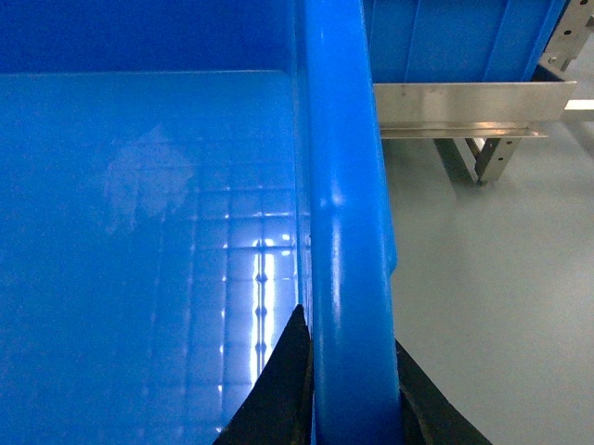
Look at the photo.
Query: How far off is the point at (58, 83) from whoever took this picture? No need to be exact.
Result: It's about 0.29 meters away.
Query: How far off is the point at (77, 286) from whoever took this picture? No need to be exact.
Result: It's about 0.23 meters away.
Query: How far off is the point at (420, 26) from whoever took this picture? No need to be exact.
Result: It's about 0.57 meters away.
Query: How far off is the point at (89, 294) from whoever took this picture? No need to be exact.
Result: It's about 0.23 meters away.
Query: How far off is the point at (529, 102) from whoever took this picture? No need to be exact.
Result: It's about 0.67 meters away.
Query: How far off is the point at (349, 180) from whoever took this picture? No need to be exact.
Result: It's about 0.08 meters away.
